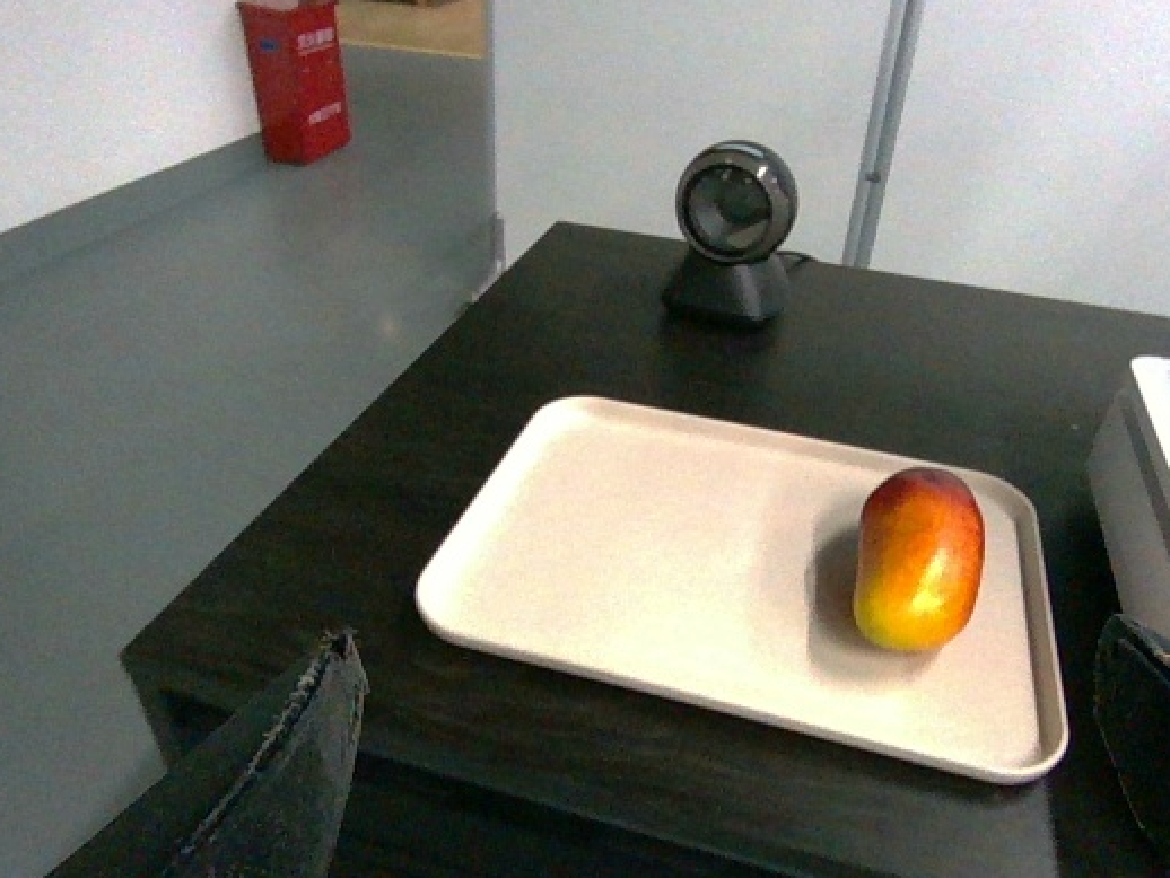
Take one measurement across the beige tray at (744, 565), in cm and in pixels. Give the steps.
True size: about 30.5 cm
Opposite edges: (476, 496), (1056, 646)
Apparent size = sqrt((1056 - 476)^2 + (646 - 496)^2) = 599 px
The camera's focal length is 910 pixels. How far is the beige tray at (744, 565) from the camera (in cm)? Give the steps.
Distance from the camera = focal length * true size / apparent size = 910 * 30.5 / 599 = 46.3 cm
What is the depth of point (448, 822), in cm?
39.5
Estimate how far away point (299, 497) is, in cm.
50.9
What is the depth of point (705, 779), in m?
0.374
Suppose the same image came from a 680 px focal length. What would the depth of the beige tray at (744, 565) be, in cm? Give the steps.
Distance from the camera = focal length * true size / apparent size = 680 * 30.5 / 599 = 34.6 cm
